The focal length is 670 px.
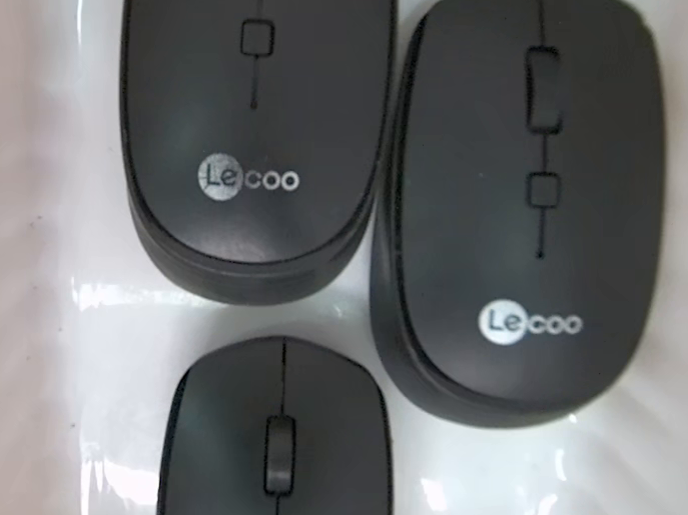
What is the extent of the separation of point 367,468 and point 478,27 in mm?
96

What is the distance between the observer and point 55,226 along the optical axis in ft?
0.513

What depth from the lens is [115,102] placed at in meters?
0.152

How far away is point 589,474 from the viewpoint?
0.192 meters

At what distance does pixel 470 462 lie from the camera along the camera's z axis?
0.193 meters

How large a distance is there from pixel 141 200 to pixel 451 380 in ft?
0.248

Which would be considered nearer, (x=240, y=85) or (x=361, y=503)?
(x=240, y=85)

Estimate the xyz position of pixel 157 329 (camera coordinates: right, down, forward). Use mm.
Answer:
(-49, 17, 171)

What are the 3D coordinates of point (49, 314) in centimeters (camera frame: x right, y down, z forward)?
(-7.5, 1.3, 16.2)

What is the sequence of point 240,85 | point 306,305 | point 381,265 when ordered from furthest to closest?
point 306,305 > point 381,265 > point 240,85

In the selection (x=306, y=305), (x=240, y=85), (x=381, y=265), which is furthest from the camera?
(x=306, y=305)

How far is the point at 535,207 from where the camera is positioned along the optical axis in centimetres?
14.5

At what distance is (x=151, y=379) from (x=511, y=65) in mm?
112

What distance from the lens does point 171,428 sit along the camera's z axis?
0.160 metres

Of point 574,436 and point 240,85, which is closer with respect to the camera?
point 240,85

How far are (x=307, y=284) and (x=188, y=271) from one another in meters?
0.026

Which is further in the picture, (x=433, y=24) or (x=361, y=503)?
(x=361, y=503)

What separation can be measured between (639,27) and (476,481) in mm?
114

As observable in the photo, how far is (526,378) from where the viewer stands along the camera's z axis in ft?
0.499

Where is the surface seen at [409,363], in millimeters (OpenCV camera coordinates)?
(13, 21, 156)

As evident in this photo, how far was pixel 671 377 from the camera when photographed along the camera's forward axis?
0.168 metres

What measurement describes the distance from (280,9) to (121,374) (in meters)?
0.098

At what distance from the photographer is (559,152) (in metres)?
0.144
